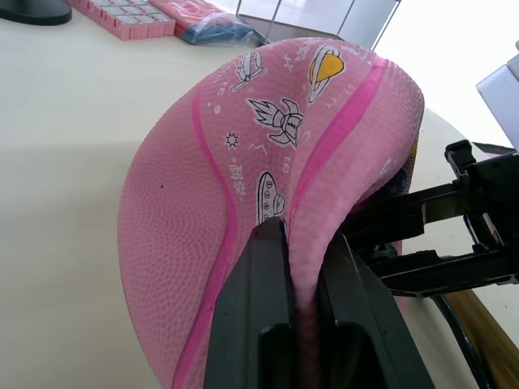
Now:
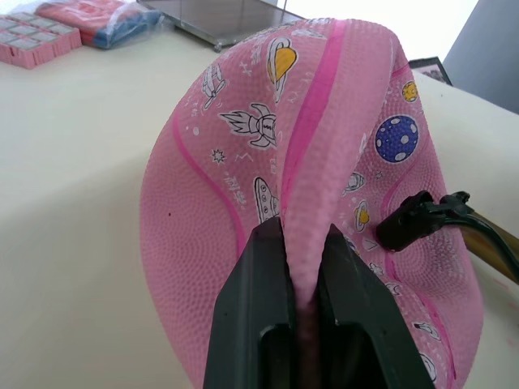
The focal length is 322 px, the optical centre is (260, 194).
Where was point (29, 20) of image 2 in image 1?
[140, 4]
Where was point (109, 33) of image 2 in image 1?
[197, 31]
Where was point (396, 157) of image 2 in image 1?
moved
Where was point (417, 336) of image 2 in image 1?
hidden
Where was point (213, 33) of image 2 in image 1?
hidden
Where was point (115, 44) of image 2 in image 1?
[200, 41]
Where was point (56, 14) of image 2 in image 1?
[163, 6]
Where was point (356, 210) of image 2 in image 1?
hidden
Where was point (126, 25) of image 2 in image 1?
[215, 28]
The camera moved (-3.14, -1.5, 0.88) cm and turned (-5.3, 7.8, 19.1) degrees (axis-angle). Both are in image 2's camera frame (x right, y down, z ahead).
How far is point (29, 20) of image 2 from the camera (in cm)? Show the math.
In image 1: (140, 4)
Lens distortion: small
Corrected for the turn = (140, 4) rotated by (5.3, -7.8, -19.1) degrees = (8, 10)
Shift in x = 8 - 29 = -21 px
Pixels from centre = 8 - 260 = -252 px
Depth = (focal length * move right - pixels from centre * move ahead) / shift = (322 * (-3.14) - (-252) * 0.88) / (-21) = (-1011.08 - (-221.76)) / (-21) = -789.32 / (-21) = 37.6 cm
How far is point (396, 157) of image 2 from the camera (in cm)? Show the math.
In image 1: it moved, so can't triangulate
Depth by eye: about 15.4 cm
